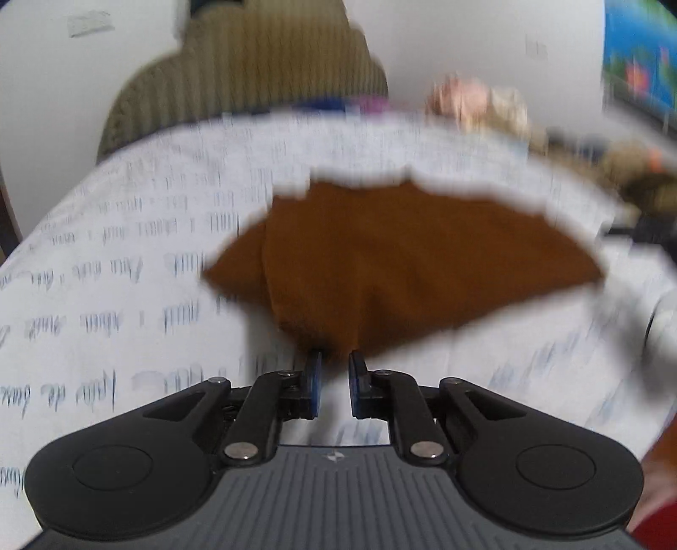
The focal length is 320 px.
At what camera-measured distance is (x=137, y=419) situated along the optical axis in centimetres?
6.2

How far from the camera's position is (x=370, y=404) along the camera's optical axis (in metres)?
0.094

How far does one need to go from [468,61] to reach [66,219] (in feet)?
8.119

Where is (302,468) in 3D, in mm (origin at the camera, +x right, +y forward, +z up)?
(-6, 56, -38)

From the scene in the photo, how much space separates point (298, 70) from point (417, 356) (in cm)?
170.5

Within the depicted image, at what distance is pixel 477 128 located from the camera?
2.579ft

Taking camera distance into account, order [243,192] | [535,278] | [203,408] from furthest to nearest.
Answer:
[243,192] → [535,278] → [203,408]

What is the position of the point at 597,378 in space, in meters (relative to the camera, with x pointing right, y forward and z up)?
(0.204, 0.172, -0.076)

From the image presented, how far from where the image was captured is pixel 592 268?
26.2 cm

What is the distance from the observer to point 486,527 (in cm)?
3.6

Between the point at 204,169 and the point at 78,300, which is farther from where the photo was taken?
the point at 204,169

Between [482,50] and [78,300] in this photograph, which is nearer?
[78,300]

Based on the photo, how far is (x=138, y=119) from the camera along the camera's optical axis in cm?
88.5

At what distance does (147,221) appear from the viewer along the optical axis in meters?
0.303

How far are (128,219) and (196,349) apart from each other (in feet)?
0.706

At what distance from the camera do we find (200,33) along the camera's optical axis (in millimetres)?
892

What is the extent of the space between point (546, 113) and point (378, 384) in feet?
8.009

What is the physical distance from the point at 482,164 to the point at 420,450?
2.099ft

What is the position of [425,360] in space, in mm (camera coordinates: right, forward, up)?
(56, 187, -50)

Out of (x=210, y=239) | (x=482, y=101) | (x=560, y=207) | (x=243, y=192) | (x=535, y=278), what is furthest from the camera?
(x=482, y=101)

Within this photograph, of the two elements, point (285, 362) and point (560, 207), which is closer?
point (285, 362)

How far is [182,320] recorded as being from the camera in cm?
20.7

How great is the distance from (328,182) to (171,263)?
22.4 cm
